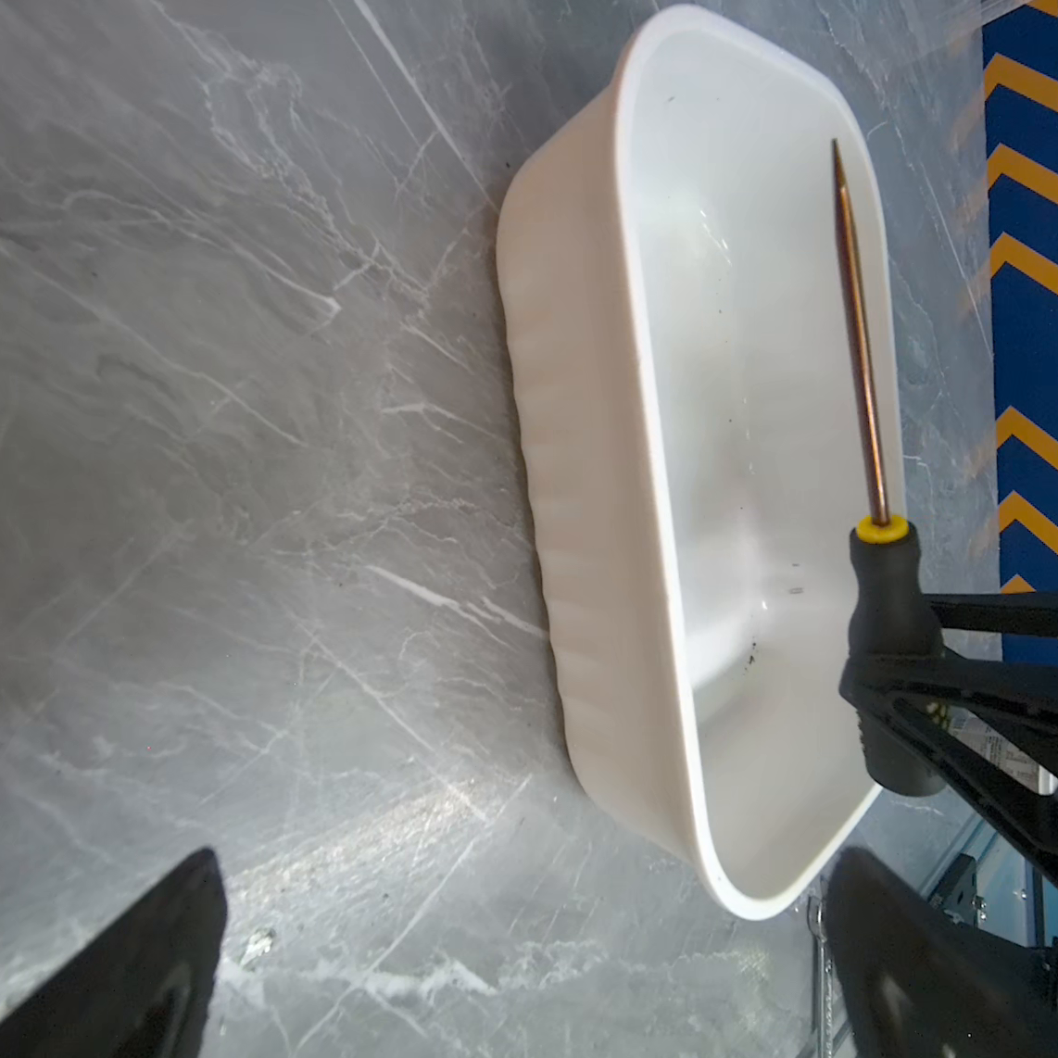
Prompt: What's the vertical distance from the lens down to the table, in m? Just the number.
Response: 0.160

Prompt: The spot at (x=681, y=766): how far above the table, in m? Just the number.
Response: 0.062

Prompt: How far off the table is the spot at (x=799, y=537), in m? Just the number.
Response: 0.024

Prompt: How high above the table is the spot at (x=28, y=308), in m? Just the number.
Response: 0.000

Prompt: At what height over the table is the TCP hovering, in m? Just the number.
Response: 0.088

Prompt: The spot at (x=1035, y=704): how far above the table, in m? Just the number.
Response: 0.124

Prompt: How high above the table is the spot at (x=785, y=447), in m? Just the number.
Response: 0.021

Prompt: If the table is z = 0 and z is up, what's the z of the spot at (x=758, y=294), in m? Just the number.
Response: 0.017

